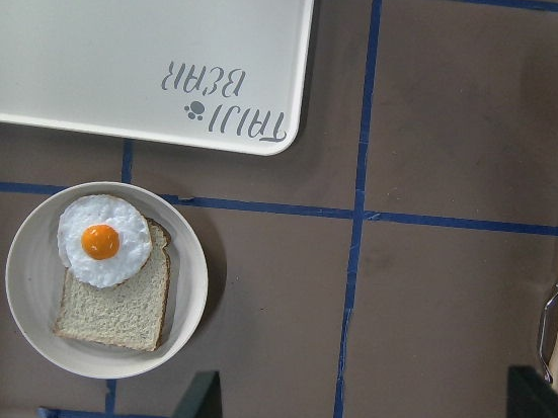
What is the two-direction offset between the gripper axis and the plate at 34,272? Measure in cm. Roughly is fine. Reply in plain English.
You'd move 31 centimetres to the left and 4 centimetres down.
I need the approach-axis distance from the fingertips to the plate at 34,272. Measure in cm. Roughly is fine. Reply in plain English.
31 centimetres forward.
